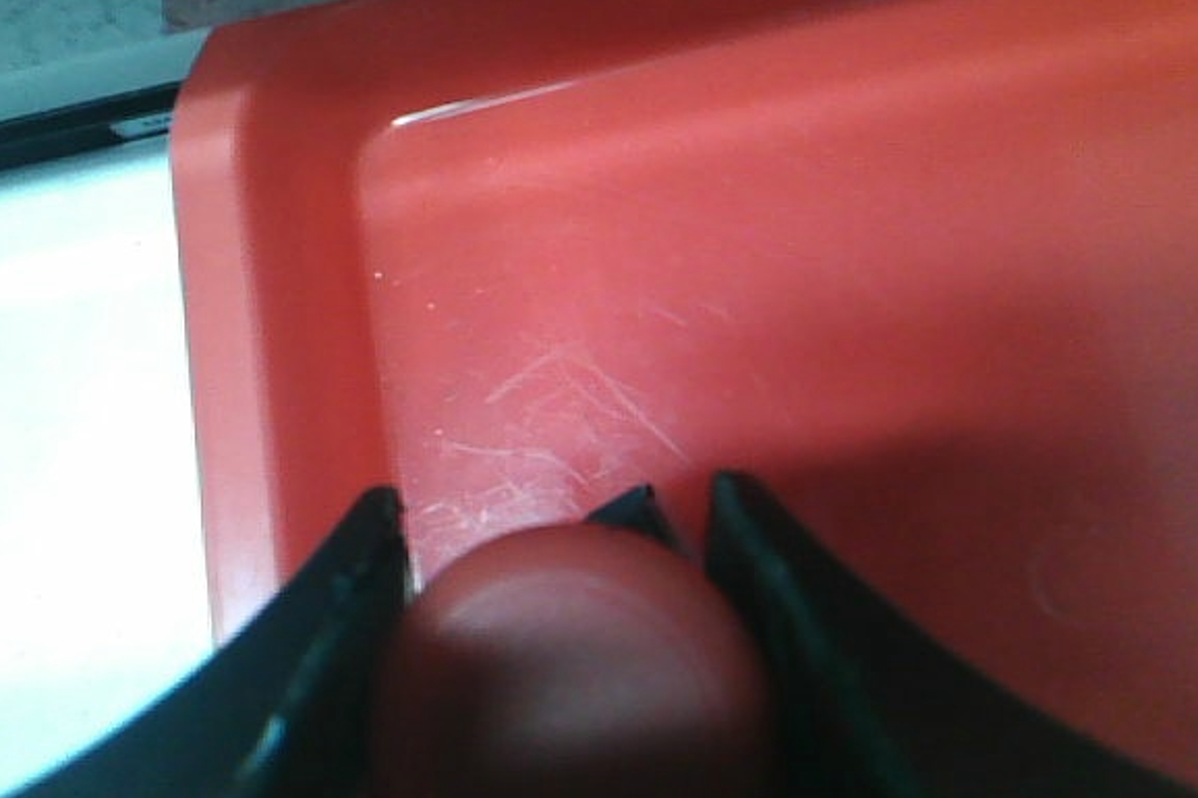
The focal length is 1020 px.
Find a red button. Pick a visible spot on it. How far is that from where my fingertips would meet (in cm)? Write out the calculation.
Where the fingertips would meet: at (575, 562), depth ≈ 11.7 cm
Red button: at (566, 660), depth ≈ 8.7 cm
Ahead = object depth − fingertip depth = 8.7 − 11.7 = -3.0 cm
Right of the fingertips ≈ -0.1 cm
Down from the fingertips ≈ 0.0 cm
Straight-line distance = √(ahead² + right² + down²) = √((-3.0)² + (-0.1)² + 0.0²) = 3.0 cm
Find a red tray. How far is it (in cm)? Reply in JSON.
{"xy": [823, 224], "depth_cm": 18.9}
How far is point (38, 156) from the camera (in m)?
0.218
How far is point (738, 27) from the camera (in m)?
0.190
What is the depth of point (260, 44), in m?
0.177
